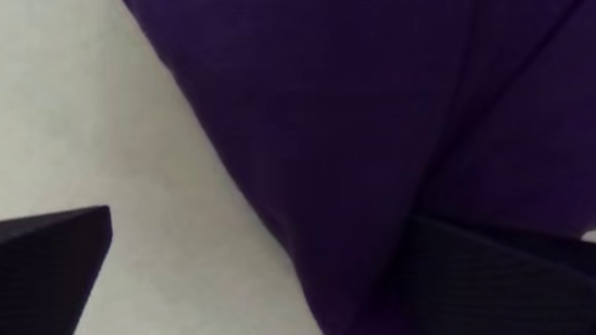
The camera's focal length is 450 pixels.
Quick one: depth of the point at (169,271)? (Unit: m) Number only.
0.138
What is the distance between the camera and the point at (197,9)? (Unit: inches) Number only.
3.6
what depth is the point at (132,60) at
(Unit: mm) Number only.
138
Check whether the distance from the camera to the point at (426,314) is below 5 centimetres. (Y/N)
N
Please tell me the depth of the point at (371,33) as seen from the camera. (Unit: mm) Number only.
86
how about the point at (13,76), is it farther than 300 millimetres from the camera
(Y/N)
N
